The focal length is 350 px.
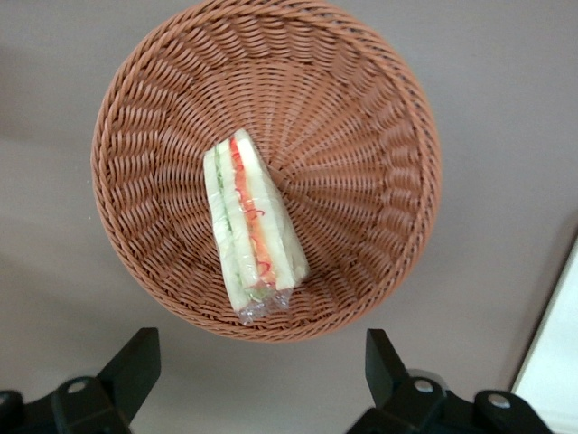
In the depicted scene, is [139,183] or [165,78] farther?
[139,183]

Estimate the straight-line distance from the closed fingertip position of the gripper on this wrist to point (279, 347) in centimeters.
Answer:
25.3

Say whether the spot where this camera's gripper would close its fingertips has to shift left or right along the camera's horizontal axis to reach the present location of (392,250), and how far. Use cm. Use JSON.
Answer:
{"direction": "right", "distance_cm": 10.2}

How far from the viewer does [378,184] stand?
0.33 metres

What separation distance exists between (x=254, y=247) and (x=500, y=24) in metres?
0.28

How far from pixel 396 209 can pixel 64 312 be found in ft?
1.25

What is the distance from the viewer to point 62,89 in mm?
331

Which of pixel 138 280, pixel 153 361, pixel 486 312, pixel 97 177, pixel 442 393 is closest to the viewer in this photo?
pixel 442 393

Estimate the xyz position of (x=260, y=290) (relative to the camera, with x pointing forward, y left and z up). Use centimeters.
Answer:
(24.2, 2.1, -4.8)

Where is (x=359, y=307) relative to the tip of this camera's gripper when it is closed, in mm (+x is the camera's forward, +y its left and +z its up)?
(154, -74, -26)

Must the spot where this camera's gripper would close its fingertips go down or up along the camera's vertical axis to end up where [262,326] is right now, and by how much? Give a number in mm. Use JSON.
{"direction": "down", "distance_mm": 48}

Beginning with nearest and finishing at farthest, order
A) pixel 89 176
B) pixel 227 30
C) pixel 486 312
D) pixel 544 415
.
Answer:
1. pixel 227 30
2. pixel 89 176
3. pixel 486 312
4. pixel 544 415

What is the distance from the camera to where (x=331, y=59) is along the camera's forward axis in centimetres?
28.9

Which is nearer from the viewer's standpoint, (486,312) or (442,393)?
(442,393)

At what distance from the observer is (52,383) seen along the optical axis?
0.43 m

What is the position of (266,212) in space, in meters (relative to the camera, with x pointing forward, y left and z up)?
(0.264, 0.018, 0.007)

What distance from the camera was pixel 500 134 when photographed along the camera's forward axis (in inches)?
12.81

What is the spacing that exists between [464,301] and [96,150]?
1.270ft

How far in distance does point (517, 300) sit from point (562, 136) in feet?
0.56

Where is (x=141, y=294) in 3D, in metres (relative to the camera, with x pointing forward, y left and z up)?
(0.388, 0.167, -0.081)

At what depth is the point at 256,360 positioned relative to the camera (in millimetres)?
406

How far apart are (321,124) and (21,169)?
306 mm

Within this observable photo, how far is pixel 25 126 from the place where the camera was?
34.2 cm

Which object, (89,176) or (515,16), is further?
(89,176)

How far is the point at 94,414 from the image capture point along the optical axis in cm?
8.8

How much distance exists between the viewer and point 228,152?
297 millimetres

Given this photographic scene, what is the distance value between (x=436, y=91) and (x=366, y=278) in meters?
0.18
